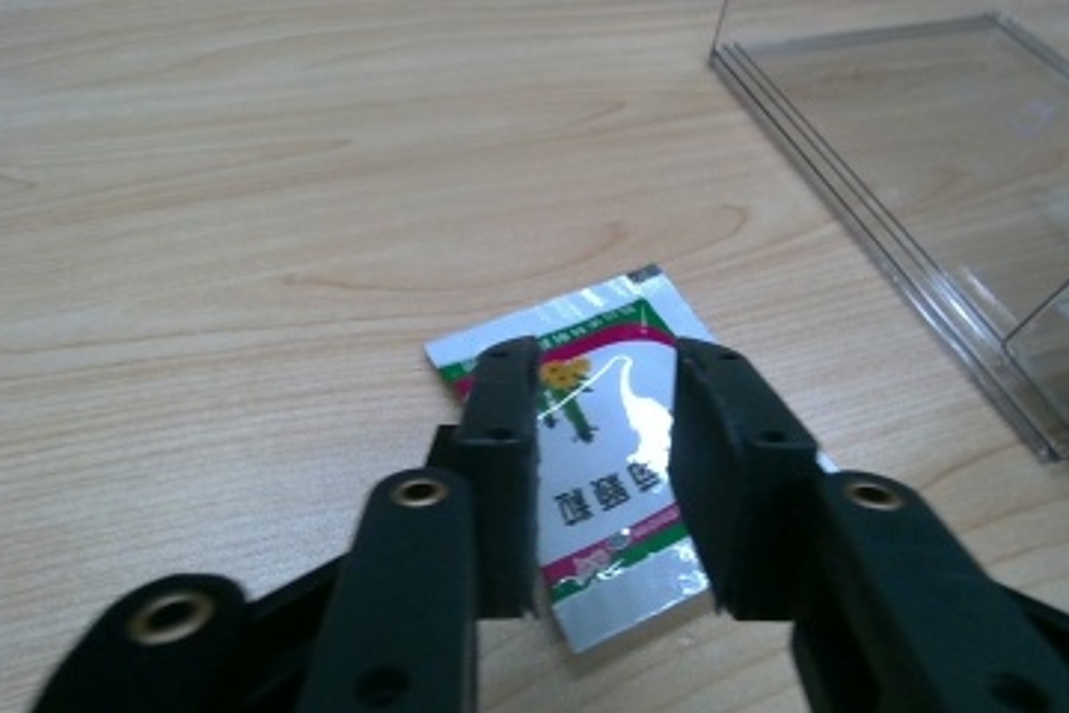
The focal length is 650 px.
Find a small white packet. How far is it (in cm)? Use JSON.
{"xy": [619, 562], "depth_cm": 12.9}
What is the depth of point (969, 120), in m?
0.24
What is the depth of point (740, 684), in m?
0.12
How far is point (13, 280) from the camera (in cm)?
16.8
